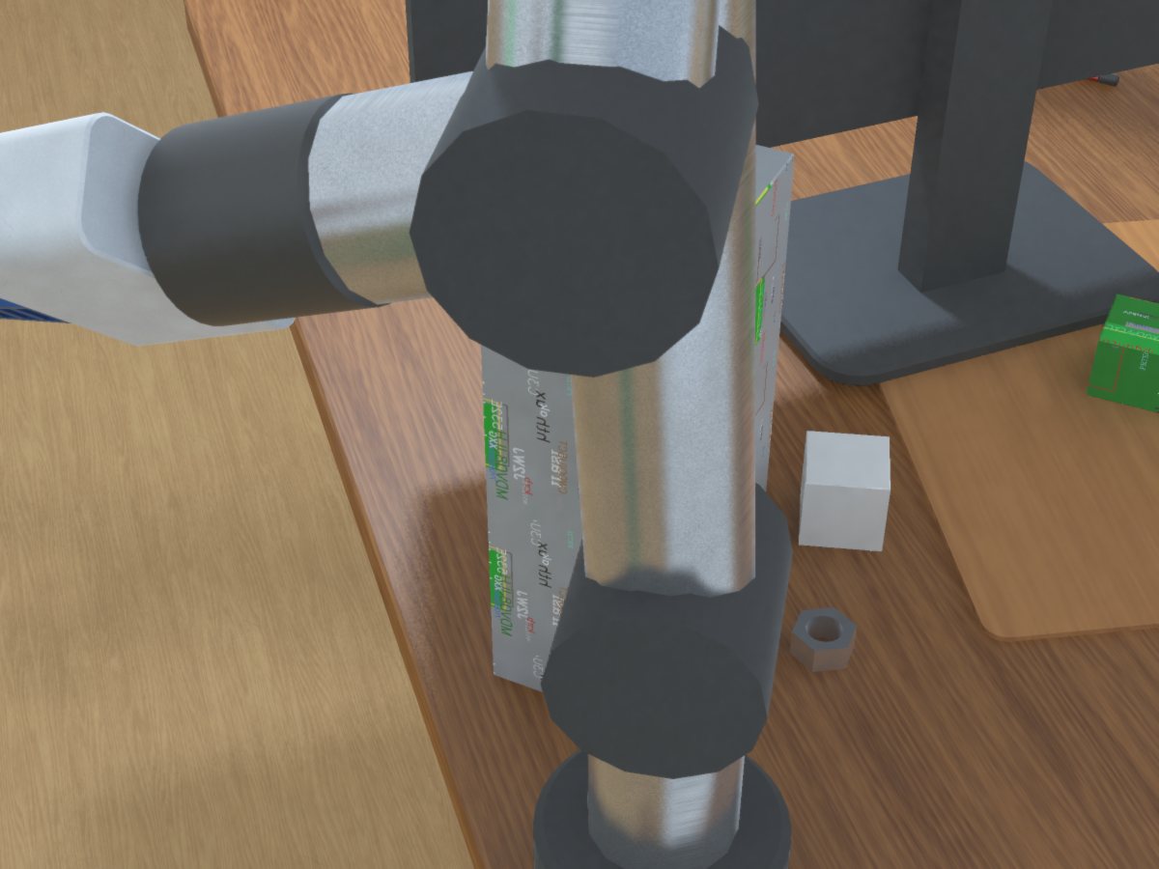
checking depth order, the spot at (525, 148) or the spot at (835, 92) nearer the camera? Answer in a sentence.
I'd say the spot at (525, 148).
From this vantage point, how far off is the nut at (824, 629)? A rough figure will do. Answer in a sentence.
Its depth is about 84 centimeters.
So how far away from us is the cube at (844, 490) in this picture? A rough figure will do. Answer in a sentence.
The camera is 86 centimeters from the cube at (844, 490).
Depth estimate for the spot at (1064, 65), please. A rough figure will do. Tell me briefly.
101 centimeters, roughly.
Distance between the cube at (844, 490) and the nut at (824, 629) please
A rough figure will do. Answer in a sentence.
That's roughly 7 centimeters.
